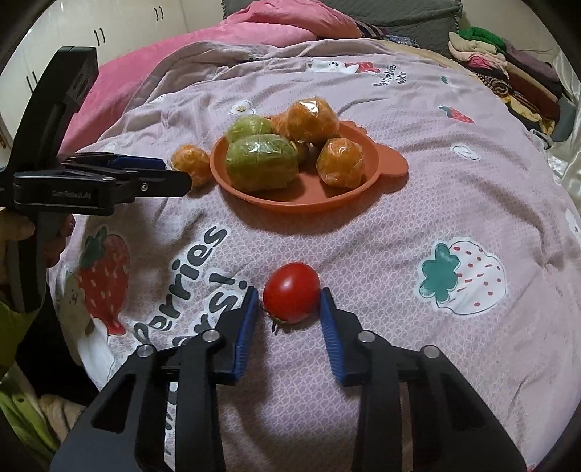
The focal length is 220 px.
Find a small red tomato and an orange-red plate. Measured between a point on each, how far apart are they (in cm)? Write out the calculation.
Small red tomato: pixel (290, 292), depth ≈ 10.5 cm
Orange-red plate: pixel (366, 159), depth ≈ 16.0 cm
Offset in the image plane ≈ 10.7 cm
Depth offset = 16.0 − 10.5 = 5.5 cm
Total distance = √(offset in the image plane² + depth offset²) = √(10.7² + 5.5²) = 12.0 cm
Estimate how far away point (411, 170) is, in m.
0.153
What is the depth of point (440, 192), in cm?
13.7
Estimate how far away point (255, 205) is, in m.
0.157
